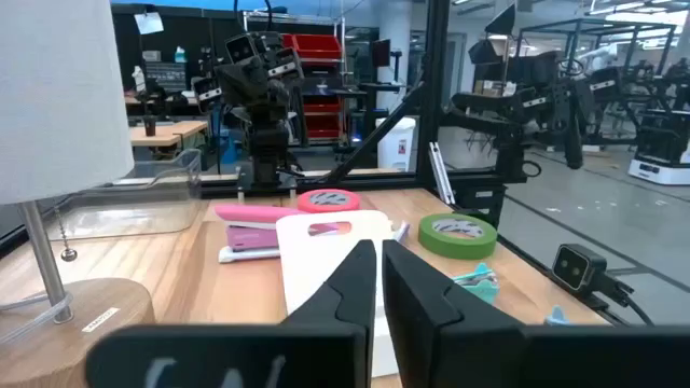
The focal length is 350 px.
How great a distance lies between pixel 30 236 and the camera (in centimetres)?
28.6

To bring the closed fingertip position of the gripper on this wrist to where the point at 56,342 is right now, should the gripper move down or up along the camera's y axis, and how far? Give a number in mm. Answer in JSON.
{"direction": "down", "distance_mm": 105}

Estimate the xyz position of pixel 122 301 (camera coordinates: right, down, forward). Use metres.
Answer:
(-0.228, 0.105, 0.350)

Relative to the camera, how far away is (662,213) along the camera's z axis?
3.064m

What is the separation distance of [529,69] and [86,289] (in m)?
0.911

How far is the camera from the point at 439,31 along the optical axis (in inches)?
27.85

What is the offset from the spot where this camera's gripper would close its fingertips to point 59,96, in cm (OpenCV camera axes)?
(-20.0, -8.5, 11.8)

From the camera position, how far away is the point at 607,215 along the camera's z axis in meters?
3.010

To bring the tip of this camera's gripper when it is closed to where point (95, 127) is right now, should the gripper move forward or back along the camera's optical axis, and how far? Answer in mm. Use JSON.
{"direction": "forward", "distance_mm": 143}

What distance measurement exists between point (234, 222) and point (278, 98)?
242mm

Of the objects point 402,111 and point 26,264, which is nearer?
point 26,264

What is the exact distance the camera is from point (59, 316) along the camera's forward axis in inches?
12.39

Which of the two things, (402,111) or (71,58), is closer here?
(71,58)

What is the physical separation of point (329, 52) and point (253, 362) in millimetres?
5150

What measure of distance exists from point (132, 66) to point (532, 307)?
589.8 cm

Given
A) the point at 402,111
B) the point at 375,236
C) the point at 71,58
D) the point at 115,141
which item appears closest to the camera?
the point at 71,58

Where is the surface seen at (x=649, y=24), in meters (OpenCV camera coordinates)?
(3.446, -1.978, 3.957)

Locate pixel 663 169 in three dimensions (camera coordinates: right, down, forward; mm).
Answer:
(3425, -299, 3752)

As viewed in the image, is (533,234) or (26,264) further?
(533,234)

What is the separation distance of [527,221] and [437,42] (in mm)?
2577

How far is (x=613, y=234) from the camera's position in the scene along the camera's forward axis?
266.4 centimetres

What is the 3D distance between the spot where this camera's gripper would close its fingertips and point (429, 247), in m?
0.442

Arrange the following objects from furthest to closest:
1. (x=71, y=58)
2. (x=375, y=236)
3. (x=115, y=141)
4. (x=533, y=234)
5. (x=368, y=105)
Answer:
(x=368, y=105)
(x=533, y=234)
(x=375, y=236)
(x=115, y=141)
(x=71, y=58)

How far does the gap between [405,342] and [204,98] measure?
0.586m

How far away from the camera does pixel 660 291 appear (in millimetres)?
2002

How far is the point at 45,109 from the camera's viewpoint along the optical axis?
0.222 meters

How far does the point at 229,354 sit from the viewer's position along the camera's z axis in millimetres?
35
